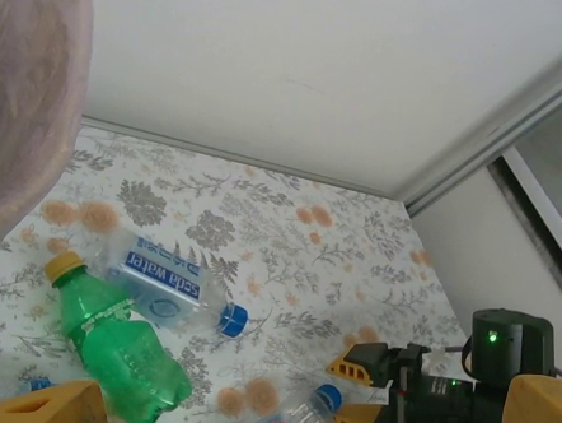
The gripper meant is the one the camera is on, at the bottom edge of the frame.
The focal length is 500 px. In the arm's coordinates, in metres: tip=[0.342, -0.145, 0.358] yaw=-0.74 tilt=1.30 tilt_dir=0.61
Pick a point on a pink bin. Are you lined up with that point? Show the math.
Pink bin: at (8, 102)
Where the gripper would land, going straight down: below the image
Error right in the image ≈ -0.086 m
Error up in the image ≈ 0.154 m
Image right, in the arm's axes = (cos(yaw), sin(yaw)) = (cos(-0.74), sin(-0.74)) = (0.738, -0.674)
Image up, in the arm's axes = (-sin(yaw), cos(yaw)) = (0.674, 0.738)
Move = error right * image right + error up * image up = -0.086 * (0.738, -0.674) + 0.154 * (0.674, 0.738) = (0.040, 0.172) m
Goal = tip + move = (0.342, -0.145) + (0.040, 0.172) = (0.382, 0.027) m
Length of the move = sqrt(0.040^2 + 0.172^2) = 0.177 m
Lined up (within 0.02 m)? 0.177 >= 0.02, so no
